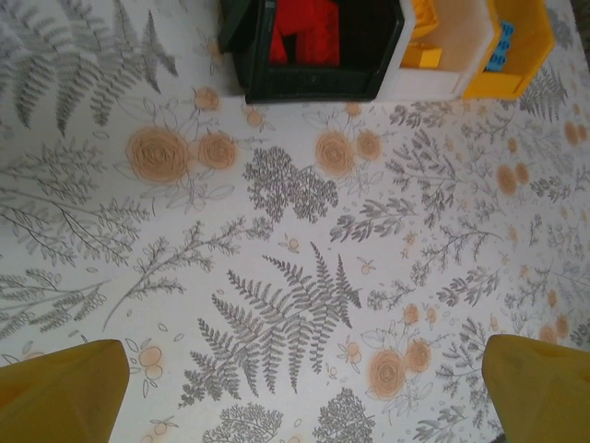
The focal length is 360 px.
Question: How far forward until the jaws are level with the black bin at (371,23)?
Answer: Still 24.5 cm.

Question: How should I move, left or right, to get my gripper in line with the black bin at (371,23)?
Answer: Right!

